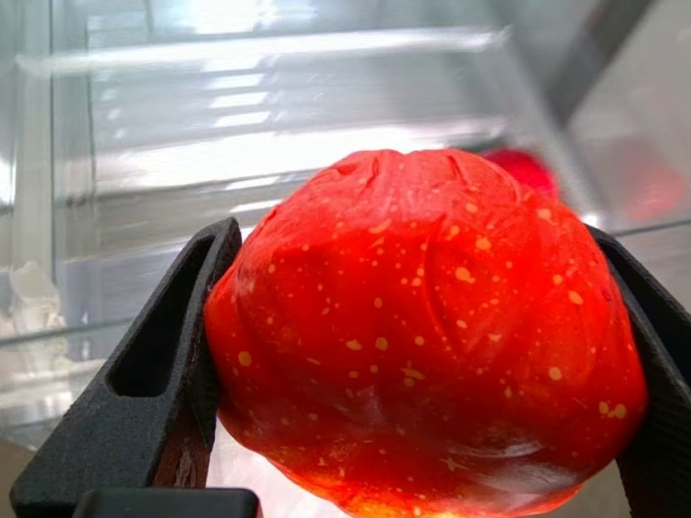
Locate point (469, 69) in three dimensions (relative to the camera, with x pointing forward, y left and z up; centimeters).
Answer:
(58.8, -13.8, 21.0)

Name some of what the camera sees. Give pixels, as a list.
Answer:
- fridge drawer [77, 202]
- red apple [425, 344]

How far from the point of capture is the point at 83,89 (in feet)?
1.659

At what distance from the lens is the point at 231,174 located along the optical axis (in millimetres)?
543

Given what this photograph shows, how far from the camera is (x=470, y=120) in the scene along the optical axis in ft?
1.966

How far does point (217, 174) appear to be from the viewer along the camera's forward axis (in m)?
0.539

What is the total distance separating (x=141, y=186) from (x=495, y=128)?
1.248 feet

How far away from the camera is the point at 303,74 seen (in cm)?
56.1

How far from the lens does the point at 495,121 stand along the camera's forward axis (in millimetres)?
597

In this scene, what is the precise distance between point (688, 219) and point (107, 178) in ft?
1.640

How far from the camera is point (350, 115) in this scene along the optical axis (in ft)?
1.856

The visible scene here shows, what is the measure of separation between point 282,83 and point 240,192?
11.9cm

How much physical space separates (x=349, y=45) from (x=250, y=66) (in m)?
0.107

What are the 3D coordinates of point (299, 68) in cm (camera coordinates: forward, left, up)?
(55.8, 4.7, 19.9)

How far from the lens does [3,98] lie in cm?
43.7
